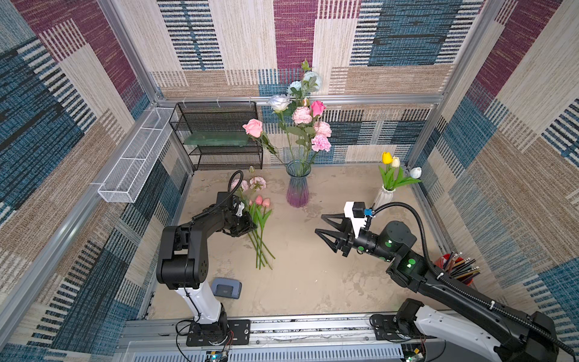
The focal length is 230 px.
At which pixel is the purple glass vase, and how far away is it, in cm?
(298, 170), 95.5 cm
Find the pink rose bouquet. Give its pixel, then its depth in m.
(300, 134), 0.872 m
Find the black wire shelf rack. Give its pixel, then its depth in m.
(214, 133), 1.089 m
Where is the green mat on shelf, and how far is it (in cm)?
(201, 138), 99.5 cm
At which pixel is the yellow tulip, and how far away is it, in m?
(387, 158), 0.833 m
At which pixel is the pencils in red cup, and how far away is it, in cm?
(462, 265), 74.6 cm
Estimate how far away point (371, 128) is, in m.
1.11
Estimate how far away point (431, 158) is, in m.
1.09
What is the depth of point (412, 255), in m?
0.57
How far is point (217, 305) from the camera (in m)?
0.65
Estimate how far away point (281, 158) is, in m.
1.23
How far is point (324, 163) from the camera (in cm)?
127.1
